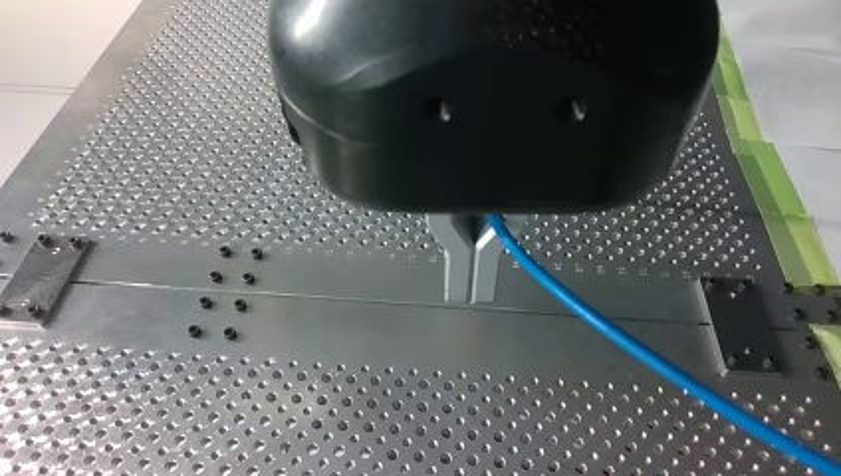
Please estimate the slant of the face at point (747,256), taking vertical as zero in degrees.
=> 90
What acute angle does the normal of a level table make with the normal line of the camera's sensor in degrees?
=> 42
